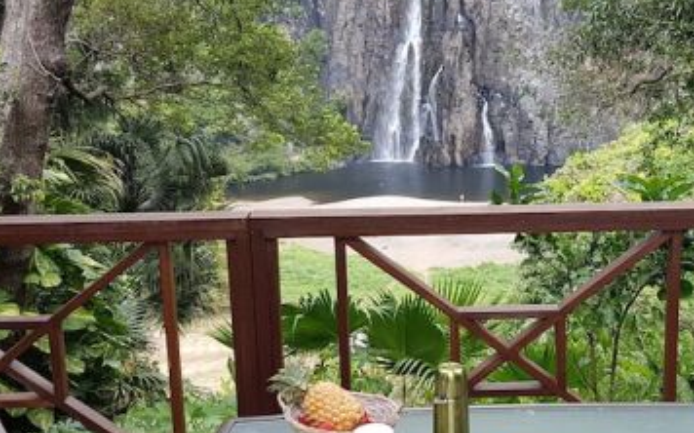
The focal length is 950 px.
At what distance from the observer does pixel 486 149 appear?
19616 mm

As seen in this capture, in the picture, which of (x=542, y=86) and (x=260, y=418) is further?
(x=542, y=86)

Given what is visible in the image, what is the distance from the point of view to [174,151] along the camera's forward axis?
10.4m

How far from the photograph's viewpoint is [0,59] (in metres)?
7.62

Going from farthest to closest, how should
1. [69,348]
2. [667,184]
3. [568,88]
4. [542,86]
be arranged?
[542,86] → [568,88] → [69,348] → [667,184]

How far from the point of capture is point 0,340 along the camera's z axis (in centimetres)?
485

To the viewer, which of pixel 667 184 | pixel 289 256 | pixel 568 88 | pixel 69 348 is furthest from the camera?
pixel 289 256

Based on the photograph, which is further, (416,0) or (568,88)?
(416,0)

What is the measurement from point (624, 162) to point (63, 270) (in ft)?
17.8

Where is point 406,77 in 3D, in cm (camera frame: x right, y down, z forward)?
(123, -287, 1966)

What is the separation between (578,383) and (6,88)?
5626mm

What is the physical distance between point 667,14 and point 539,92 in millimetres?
12831

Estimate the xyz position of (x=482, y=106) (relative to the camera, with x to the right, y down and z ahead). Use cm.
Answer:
(277, -225, 1932)

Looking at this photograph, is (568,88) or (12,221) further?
(568,88)

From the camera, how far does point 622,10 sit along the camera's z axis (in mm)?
6040

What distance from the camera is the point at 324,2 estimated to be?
1993 cm

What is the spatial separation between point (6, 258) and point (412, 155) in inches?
556

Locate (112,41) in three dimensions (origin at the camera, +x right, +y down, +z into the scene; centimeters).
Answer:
(-222, -167, 943)

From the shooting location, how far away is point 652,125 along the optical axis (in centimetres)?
795

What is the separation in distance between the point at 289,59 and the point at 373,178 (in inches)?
407

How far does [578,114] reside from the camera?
395 inches

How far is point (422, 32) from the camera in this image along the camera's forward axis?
62.9 feet

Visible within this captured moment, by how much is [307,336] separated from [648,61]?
16.1 ft
